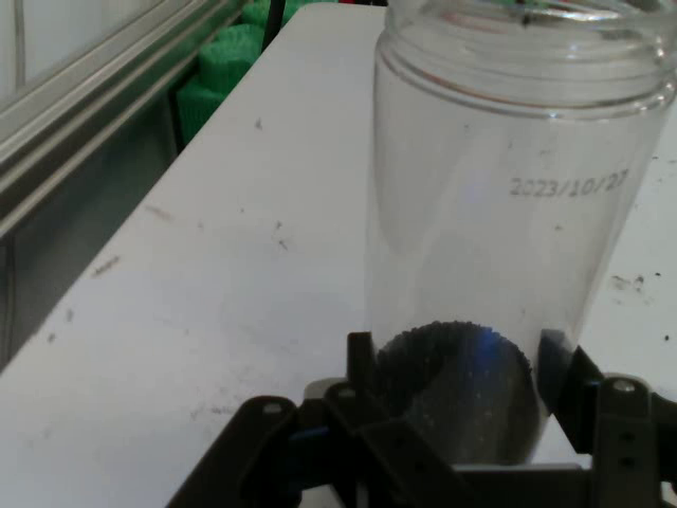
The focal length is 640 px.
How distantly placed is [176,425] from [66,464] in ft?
0.145

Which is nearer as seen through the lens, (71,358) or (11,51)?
(71,358)

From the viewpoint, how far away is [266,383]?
0.292 m

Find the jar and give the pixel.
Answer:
(508, 212)

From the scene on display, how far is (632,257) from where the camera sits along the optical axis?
366mm

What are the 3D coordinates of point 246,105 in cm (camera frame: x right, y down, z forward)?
(-7.4, -12.0, 51.9)

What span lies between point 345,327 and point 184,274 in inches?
3.82

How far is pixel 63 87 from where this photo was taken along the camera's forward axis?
57.2 cm

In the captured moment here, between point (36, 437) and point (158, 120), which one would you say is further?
point (158, 120)

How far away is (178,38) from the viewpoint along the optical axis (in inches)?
28.57

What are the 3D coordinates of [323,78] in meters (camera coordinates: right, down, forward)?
(-0.014, -0.154, 0.562)

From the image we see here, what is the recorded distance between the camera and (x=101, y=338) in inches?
12.37

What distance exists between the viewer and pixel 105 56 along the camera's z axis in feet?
2.080

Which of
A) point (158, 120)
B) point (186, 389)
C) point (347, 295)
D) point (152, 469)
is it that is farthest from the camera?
point (158, 120)

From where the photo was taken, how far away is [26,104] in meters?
0.541

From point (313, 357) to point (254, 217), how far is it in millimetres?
123

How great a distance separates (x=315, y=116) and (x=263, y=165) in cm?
8.3

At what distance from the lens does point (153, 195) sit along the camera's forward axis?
0.414 metres
